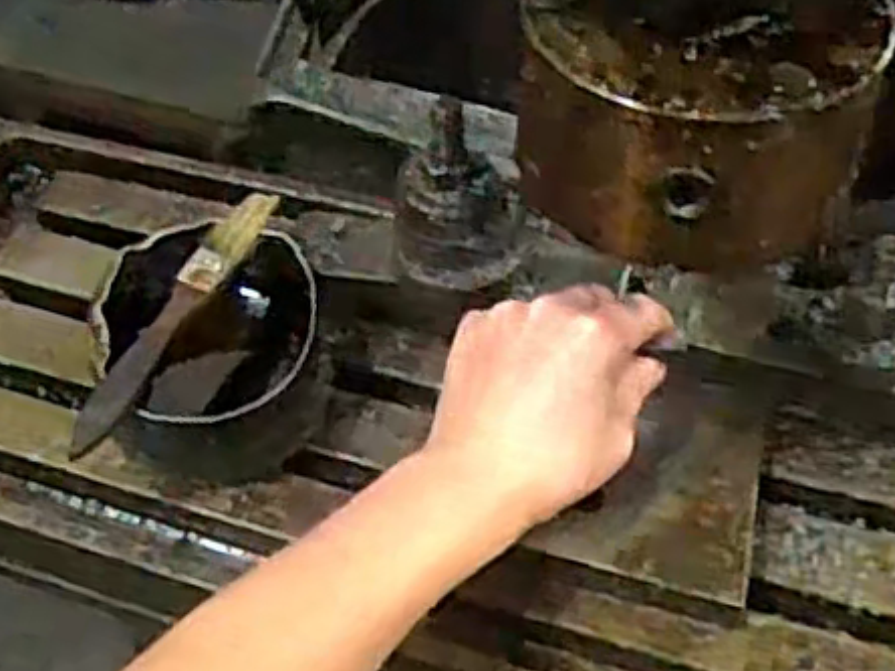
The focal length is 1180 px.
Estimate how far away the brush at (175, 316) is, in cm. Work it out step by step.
Edges: (267, 194), (68, 452)
Actual size across the view ≈ 14.3 cm
Size in the image = sqrt((267 - 68)^2 + (452 - 194)^2) = 326 px
Depth = focal length * actual size / size in the image = 1180 * 14.3 / 326 = 51.8 cm
